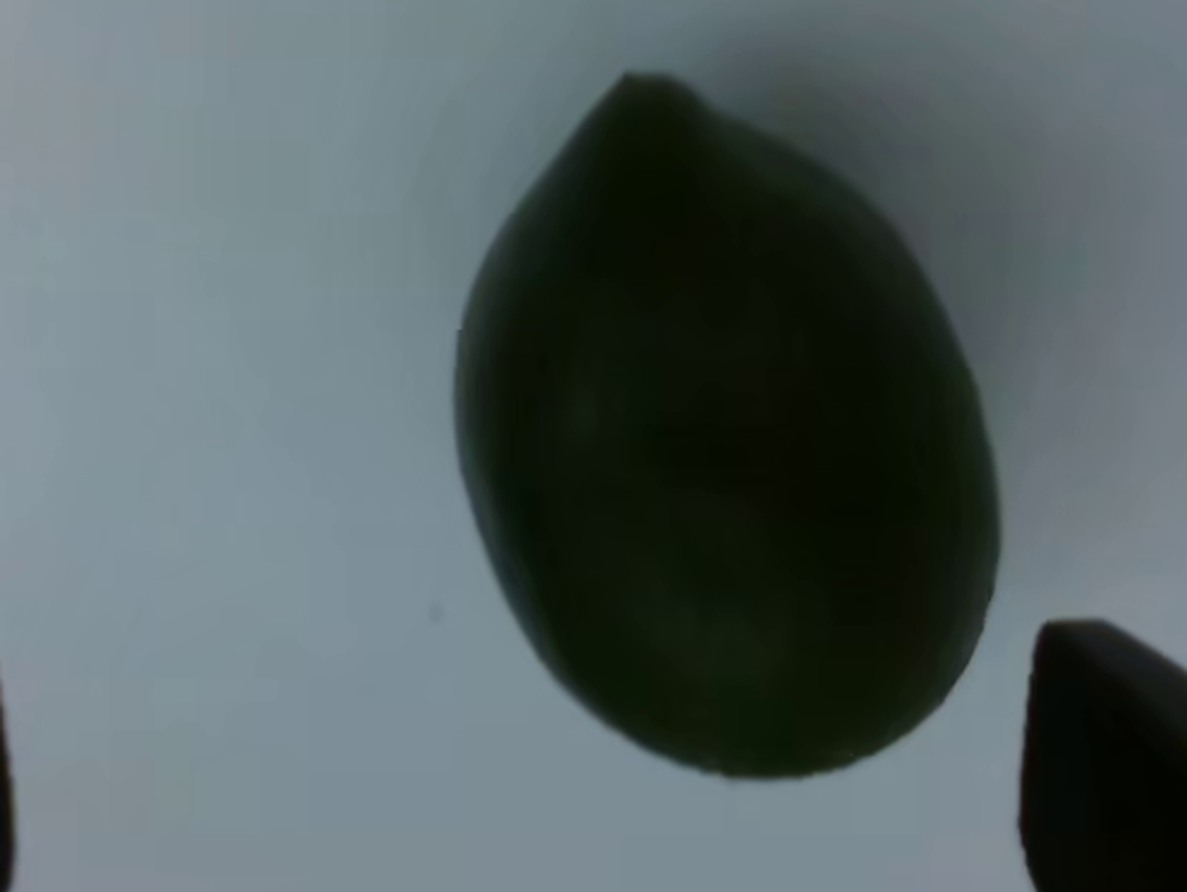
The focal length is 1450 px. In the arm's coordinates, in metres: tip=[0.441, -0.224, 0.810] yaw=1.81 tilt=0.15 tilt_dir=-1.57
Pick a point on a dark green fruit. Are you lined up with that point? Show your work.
Dark green fruit: at (725, 461)
Going straight down, the gripper lands at: (552, 508)
Offset right in the image ≈ 0.017 m
Offset up in the image ≈ 0.008 m
Image right, in the arm's axes = (cos(yaw), sin(yaw)) = (cos(1.81), sin(1.81)) = (-0.237, 0.972)
Image up, in the arm's axes = (-sin(yaw), cos(yaw)) = (-0.972, -0.237)
Move = offset right * image right + offset up * image up = 0.017 * (-0.237, 0.972) + 0.008 * (-0.972, -0.237) = (-0.012, 0.015) m
Target = tip + move = (0.441, -0.224) + (-0.012, 0.015) = (0.429, -0.209) m
Length of the move = sqrt((-0.012)^2 + 0.015^2) = 0.019 m
Lined up (within 0.02 m)? 0.019 < 0.02, so yes
